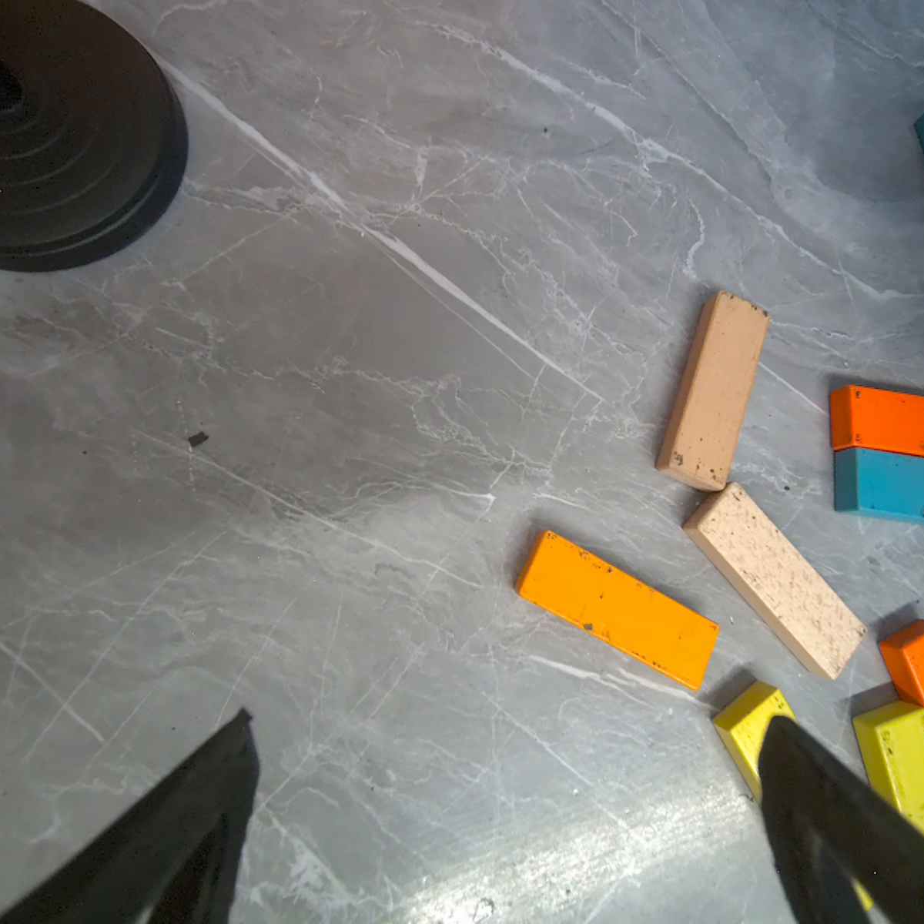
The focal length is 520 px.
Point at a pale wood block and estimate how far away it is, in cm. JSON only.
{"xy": [778, 582], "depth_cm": 23.0}
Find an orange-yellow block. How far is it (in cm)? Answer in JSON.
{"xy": [593, 594], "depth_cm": 21.5}
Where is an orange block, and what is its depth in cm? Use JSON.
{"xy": [922, 656], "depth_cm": 23.7}
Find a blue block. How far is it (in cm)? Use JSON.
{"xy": [891, 486], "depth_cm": 24.8}
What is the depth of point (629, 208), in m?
0.266
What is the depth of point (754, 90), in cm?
29.4
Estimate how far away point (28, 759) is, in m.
0.184
